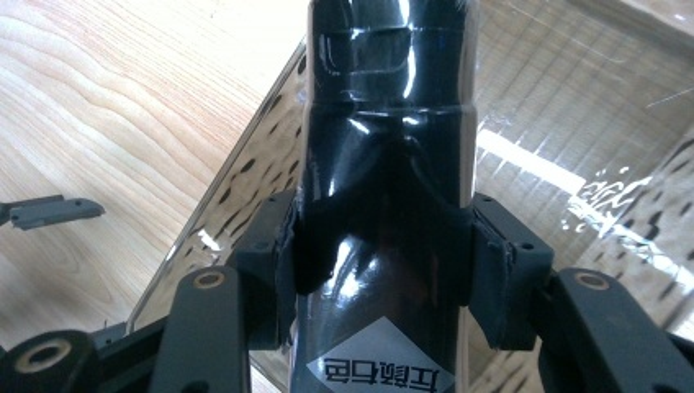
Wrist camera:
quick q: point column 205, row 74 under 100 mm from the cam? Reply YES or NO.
NO.

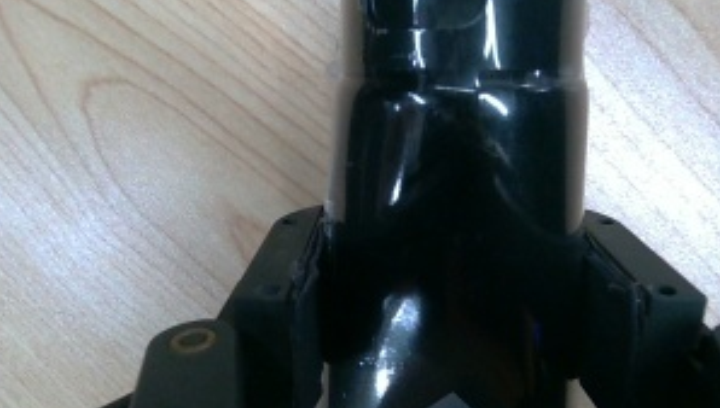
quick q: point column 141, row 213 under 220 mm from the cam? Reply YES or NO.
YES.

